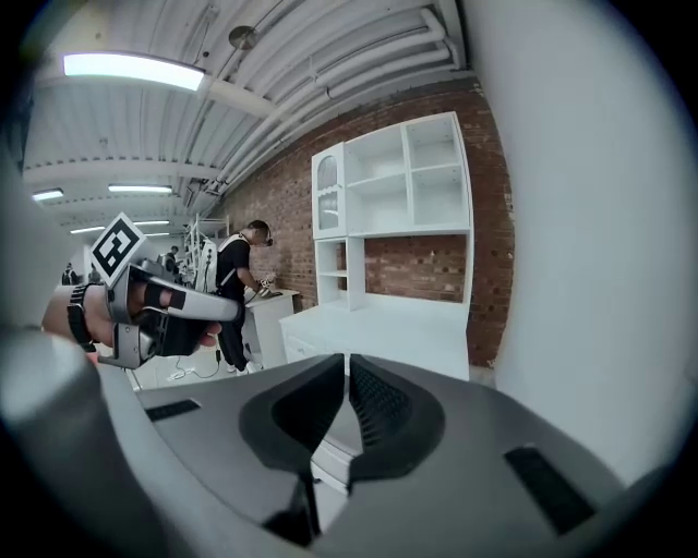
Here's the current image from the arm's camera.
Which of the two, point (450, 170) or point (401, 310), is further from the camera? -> Point (401, 310)
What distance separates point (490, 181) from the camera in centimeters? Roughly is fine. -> About 76 centimeters
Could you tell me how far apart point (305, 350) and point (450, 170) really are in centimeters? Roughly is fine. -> About 124 centimeters
